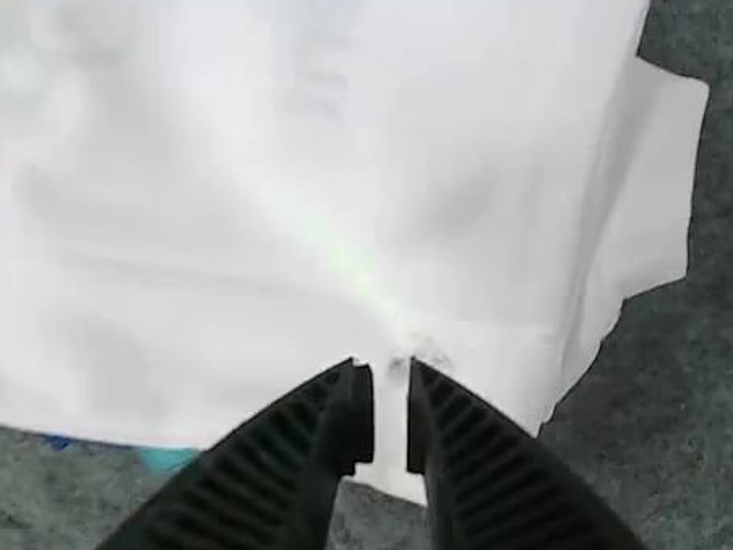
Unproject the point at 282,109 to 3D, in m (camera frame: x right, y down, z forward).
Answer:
(-0.022, -0.044, 0.200)

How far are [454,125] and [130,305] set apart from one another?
101mm

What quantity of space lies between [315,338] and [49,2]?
0.375 ft

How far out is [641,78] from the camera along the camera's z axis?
191 mm

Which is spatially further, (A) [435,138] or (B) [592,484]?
(B) [592,484]

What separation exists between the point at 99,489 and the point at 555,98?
0.206 meters

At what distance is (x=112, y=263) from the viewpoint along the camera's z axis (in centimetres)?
20.8

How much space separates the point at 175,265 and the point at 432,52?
0.090 metres

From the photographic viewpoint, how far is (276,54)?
20.0 cm

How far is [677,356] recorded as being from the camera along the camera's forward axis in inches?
10.30

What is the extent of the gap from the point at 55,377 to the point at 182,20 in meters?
0.103

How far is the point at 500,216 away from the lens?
19.4cm

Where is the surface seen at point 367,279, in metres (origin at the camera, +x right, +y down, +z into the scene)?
(0.000, 0.001, 0.201)

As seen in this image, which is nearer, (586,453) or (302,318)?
(302,318)

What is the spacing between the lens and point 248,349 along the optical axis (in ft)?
0.673

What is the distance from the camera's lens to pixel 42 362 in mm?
209

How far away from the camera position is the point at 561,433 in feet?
0.862

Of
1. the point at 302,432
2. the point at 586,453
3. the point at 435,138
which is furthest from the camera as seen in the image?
the point at 586,453

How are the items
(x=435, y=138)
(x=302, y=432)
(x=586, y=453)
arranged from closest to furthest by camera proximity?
(x=302, y=432) < (x=435, y=138) < (x=586, y=453)

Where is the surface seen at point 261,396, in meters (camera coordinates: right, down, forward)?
(-0.029, 0.034, 0.205)

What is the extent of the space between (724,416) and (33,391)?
0.227 metres

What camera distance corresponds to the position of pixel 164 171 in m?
0.205
